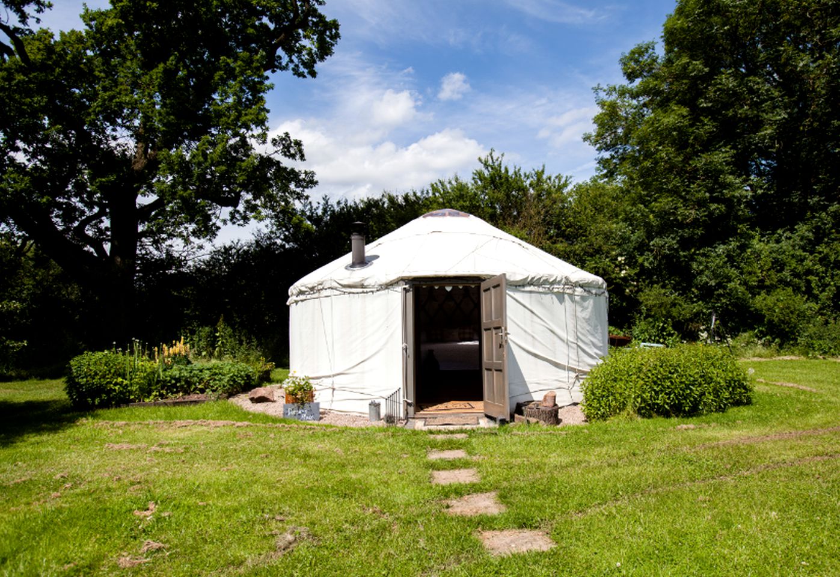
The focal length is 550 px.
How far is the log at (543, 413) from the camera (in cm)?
598.8
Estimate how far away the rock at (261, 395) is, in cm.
789.1
